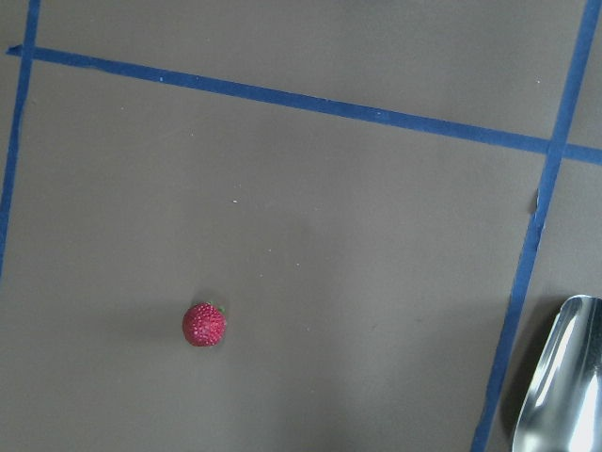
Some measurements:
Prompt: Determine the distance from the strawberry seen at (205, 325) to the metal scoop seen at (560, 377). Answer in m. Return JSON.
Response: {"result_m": 0.245}

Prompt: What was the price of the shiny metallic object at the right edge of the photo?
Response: The price of the metallic object cannot be determined from the photo.

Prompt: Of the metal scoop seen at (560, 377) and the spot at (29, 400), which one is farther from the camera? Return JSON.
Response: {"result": "spot at (29, 400)"}

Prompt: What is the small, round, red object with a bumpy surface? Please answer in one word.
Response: Berry

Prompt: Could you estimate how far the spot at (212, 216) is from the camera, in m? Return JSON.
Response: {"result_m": 0.329}

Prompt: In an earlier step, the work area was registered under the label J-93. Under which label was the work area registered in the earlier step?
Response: The work area was registered under the label J-93.

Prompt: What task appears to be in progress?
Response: The task is not certain, but it may involve picking up the small red item from the taped surface.

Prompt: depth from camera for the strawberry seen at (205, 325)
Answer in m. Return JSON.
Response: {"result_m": 0.311}

